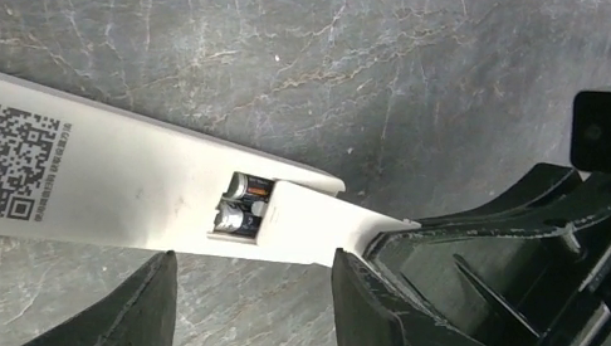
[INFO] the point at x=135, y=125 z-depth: 13.6 cm
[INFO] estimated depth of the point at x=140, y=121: 13.8 cm
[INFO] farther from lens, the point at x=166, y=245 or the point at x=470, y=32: The point at x=470, y=32
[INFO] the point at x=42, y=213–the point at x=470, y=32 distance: 22.6 cm
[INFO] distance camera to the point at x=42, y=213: 12.5 cm
